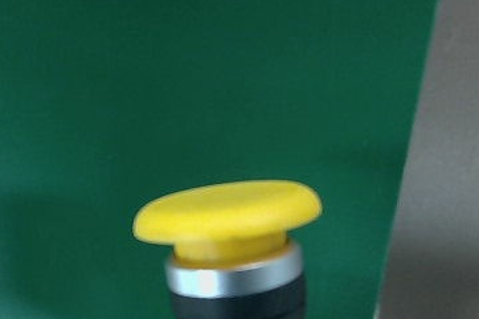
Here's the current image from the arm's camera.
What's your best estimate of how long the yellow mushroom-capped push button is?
My estimate is 1.7 in.

